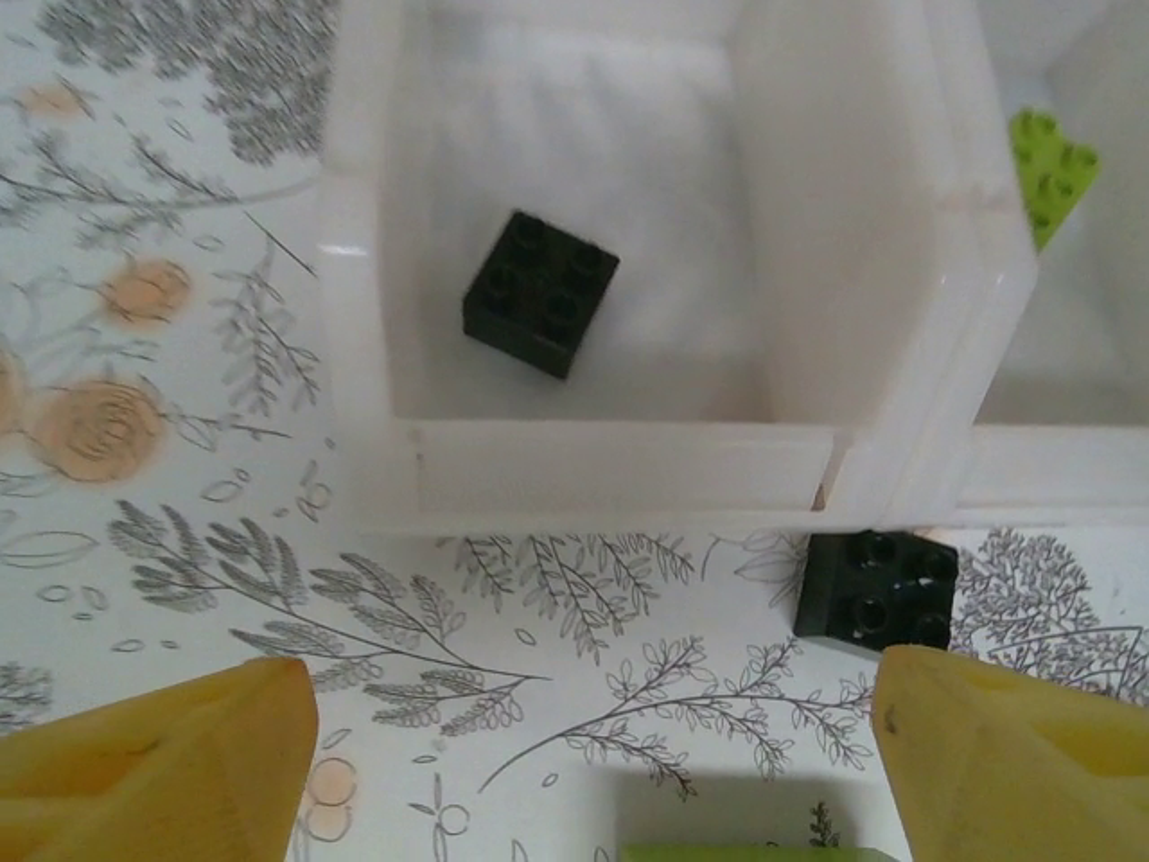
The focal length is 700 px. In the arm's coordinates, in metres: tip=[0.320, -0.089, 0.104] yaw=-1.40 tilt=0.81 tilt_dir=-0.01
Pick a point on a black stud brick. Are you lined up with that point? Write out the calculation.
Black stud brick: pixel (875, 588)
Spot straight below the gripper: (530, 685)
Error right in the picture ≈ 0.083 m
Error up in the picture ≈ 0.021 m
Picture right, in the arm's axes = (cos(yaw), sin(yaw)) = (cos(-1.40), sin(-1.40)) = (0.170, -0.985)
Picture up, in the arm's axes = (-sin(yaw), cos(yaw)) = (0.985, 0.170)
Move = error right × picture right + error up × picture up = 0.083 × (0.170, -0.985) + 0.021 × (0.985, 0.170) = (0.035, -0.078) m
Goal = tip + move = (0.320, -0.089) + (0.035, -0.078) = (0.355, -0.167) m
Distance to move = √(0.035² + (-0.078)²) = 0.085 m
Lined up (within 0.02 m)? 0.085 ≥ 0.02, so no
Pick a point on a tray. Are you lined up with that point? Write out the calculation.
Tray: pixel (595, 471)
Spot straight below the gripper: (530, 685)
Error right in the picture ≈ 0.009 m
Error up in the picture ≈ 0.043 m
Picture right, in the arm's axes = (cos(yaw), sin(yaw)) = (cos(-1.40), sin(-1.40)) = (0.170, -0.985)
Picture up, in the arm's axes = (-sin(yaw), cos(yaw)) = (0.985, 0.170)
Move = error right × picture right + error up × picture up = 0.009 × (0.170, -0.985) + 0.043 × (0.985, 0.170) = (0.044, -0.002) m
Goal = tip + move = (0.320, -0.089) + (0.044, -0.002) = (0.364, -0.091) m
Distance to move = √(0.044² + (-0.002)²) = 0.044 m
Lined up (within 0.02 m)? 0.044 ≥ 0.02, so no
